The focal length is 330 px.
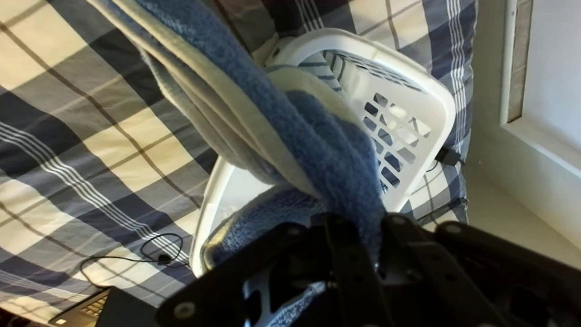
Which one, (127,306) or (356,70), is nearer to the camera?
(356,70)

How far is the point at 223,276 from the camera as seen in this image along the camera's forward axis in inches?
3.76

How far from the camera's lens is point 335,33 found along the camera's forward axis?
493 mm

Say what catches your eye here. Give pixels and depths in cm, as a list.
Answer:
- laptop [122,309]: 101.9 cm

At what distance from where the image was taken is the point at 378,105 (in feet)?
2.681

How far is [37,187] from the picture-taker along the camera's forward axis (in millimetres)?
719

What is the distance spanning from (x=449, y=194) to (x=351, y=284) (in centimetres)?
126.1

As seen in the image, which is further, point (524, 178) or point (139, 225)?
point (524, 178)

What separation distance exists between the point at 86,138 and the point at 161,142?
147mm

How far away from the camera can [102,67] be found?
2.047ft

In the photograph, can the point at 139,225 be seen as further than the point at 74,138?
Yes

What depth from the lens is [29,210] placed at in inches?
29.08

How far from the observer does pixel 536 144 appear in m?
1.478

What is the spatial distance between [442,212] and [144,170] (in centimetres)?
103.0

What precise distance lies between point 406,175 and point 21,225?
0.886m

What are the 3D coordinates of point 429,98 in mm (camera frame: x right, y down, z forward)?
(263, -129, 640)

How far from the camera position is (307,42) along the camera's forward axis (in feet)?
1.604

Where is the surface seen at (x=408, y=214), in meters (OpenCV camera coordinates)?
(0.414, 0.174, 1.190)
